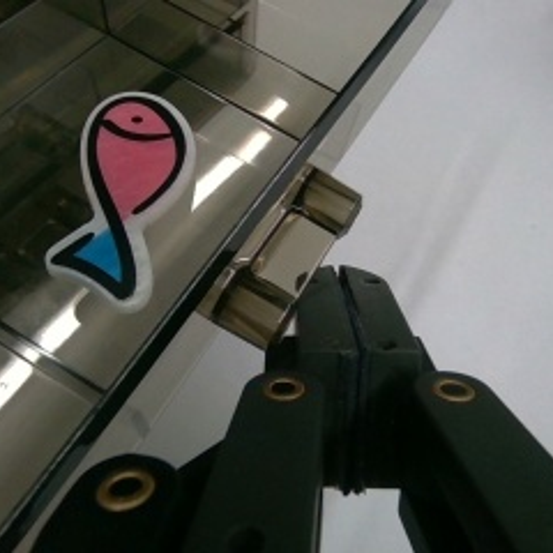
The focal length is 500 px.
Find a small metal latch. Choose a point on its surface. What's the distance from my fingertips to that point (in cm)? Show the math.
Where the fingertips would meet: at (338, 305), depth: about 11.2 cm
Small metal latch: at (247, 305), depth: about 9.1 cm
Forward = object depth - fingertip depth = 9.1 - 11.2 = -2.1 cm
Right of the fingertips: about -1.8 cm
Down from the fingertips: about -0.1 cm
Distance = sqrt(forward^2 + right^2 + down^2) = sqrt((-2.1)^2 + (-1.8)^2 + (-0.1)^2) = 2.8 cm
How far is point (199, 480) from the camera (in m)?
0.060
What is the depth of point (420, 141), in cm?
22.0
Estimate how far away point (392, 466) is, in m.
0.079
